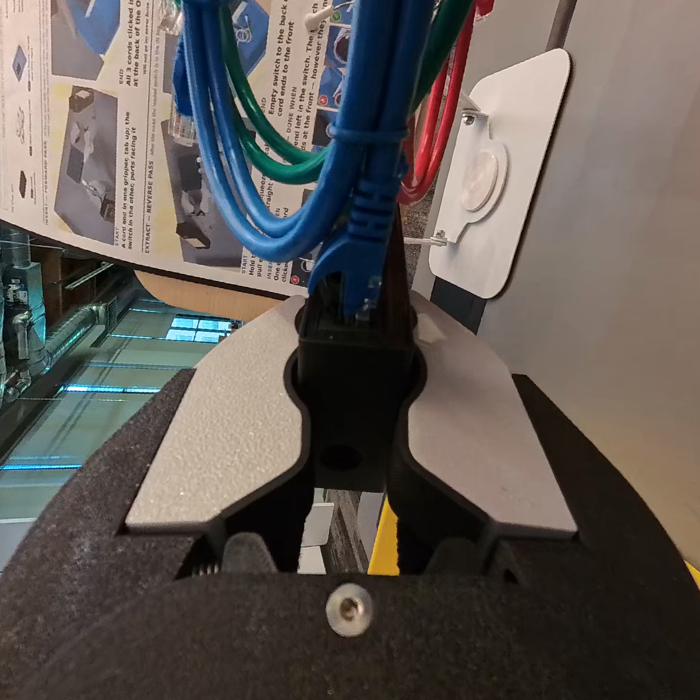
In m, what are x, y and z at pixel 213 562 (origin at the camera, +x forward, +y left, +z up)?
(0.067, 0.022, -0.034)

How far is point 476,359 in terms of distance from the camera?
0.098 meters

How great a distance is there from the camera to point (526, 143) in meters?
0.364

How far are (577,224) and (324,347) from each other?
1.011ft

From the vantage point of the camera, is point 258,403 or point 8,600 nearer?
point 8,600

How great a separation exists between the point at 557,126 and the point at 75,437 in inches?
202.82

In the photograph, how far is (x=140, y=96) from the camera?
0.321m

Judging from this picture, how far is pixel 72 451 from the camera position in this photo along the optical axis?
414.4 cm

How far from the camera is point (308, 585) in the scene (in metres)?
0.054

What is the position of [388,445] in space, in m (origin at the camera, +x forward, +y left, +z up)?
(0.100, -0.010, -0.023)

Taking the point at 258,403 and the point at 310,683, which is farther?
the point at 258,403

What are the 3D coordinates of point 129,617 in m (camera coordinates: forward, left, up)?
(0.051, 0.026, -0.032)

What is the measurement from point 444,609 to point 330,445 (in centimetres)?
5.4

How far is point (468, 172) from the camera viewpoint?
432 mm

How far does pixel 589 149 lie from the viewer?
30.2cm

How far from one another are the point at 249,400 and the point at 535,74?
0.425m

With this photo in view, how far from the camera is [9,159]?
15.92 inches

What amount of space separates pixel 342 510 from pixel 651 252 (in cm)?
321.3

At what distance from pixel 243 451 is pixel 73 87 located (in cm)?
42.2

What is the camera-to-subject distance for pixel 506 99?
39.3cm
